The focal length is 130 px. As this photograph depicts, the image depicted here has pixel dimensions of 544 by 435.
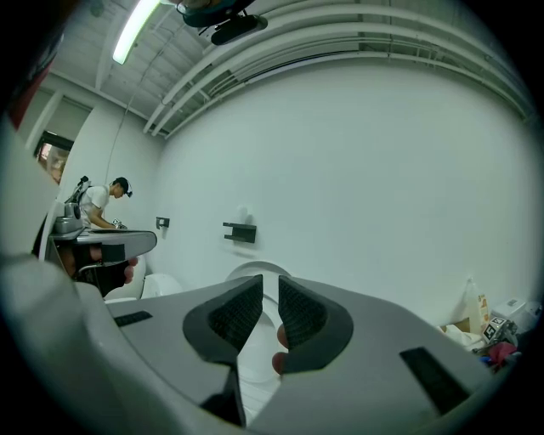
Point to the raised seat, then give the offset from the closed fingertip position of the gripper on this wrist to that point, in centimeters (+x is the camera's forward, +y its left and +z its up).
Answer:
(247, 270), offset (35.1, 9.1, -15.8)

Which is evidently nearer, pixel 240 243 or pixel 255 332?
pixel 255 332

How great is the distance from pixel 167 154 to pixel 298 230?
2.232m

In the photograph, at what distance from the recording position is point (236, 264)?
697mm

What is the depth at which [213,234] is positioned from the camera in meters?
0.811

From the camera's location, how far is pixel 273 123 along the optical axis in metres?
0.774

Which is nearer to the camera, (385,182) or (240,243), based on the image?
(385,182)

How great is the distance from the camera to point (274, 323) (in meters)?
0.369

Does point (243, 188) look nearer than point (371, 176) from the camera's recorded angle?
No

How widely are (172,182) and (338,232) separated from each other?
167.8cm

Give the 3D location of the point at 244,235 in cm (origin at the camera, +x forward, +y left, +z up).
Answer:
(69.8, 16.3, -11.6)

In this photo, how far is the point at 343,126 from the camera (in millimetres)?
574

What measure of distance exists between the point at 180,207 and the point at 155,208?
0.785 meters

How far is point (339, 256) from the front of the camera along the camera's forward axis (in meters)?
0.495

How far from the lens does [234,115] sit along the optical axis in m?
0.994

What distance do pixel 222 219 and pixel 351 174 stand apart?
77.8cm

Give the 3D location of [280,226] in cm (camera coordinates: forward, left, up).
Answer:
(63.1, -3.1, -5.7)

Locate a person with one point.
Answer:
(99, 204)

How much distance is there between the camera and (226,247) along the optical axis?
0.749 m
